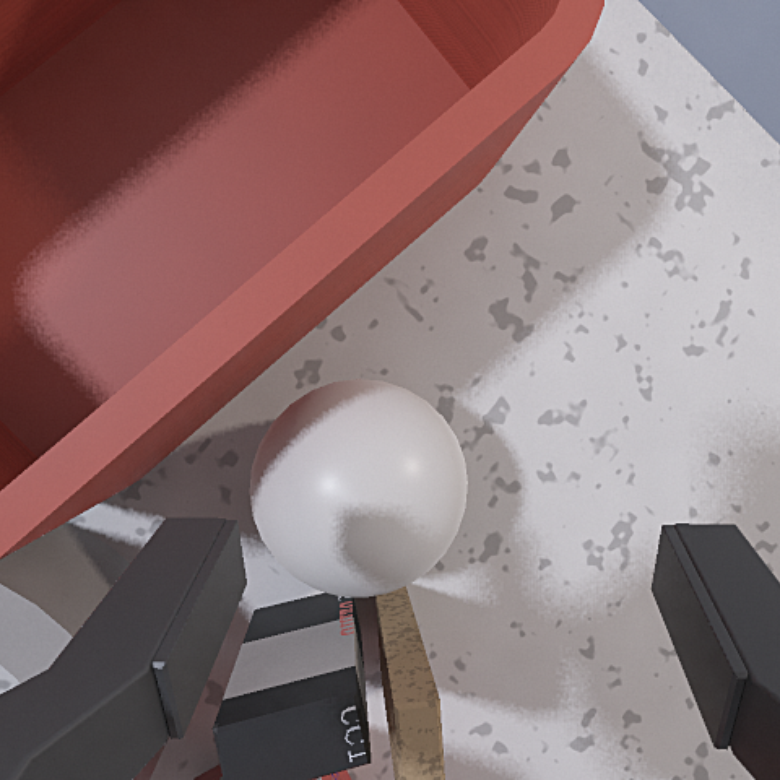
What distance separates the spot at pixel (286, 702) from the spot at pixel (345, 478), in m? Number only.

0.048

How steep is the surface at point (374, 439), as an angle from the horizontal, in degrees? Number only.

34

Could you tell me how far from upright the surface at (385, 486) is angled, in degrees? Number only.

78

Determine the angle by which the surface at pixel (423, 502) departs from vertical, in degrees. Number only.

61

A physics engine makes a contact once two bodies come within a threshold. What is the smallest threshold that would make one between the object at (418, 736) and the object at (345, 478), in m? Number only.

0.008

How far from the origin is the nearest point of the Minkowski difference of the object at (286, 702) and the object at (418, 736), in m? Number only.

0.005

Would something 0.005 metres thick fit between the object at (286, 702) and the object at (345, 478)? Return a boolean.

true

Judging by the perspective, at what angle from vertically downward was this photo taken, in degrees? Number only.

5

